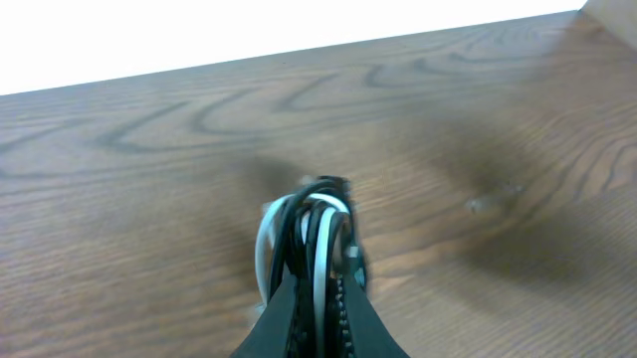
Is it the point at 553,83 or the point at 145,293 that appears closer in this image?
the point at 145,293

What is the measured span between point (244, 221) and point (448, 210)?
0.217 m

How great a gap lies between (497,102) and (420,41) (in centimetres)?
15.9

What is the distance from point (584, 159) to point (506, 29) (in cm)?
29.5

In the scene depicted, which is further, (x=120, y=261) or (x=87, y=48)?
(x=87, y=48)

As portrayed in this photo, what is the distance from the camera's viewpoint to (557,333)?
0.294 m

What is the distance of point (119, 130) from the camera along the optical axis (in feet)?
1.160

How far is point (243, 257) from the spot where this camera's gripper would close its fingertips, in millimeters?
216

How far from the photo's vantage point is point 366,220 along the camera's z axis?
333mm

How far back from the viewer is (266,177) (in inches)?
13.59

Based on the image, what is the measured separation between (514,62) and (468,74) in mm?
102

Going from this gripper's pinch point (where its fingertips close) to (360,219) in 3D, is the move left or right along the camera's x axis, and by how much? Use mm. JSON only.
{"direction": "right", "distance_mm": 42}

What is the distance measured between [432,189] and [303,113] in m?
0.179

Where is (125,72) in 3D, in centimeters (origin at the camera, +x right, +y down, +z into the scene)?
(-24.0, -13.2, 39.4)

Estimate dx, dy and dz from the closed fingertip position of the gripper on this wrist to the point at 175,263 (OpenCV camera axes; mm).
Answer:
(-128, 40, 190)

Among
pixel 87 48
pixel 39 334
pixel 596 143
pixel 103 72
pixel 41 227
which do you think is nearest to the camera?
pixel 39 334

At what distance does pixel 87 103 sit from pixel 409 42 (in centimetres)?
45.8

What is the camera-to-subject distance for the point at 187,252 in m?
0.291

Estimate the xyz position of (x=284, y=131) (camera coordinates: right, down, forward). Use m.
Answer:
(-0.044, -0.057, 0.383)

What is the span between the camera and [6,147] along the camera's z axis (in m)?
0.324

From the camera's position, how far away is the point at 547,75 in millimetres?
520

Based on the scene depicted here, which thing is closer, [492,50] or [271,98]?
[271,98]

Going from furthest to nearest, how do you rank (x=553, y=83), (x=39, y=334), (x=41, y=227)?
(x=553, y=83)
(x=41, y=227)
(x=39, y=334)

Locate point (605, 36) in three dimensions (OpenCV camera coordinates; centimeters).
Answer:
(54.8, -27.6, 61.7)

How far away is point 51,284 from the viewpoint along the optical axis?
0.263 meters

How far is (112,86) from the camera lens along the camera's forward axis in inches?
15.22

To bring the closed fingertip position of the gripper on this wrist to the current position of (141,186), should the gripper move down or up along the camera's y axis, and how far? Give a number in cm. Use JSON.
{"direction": "up", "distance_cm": 2.7}
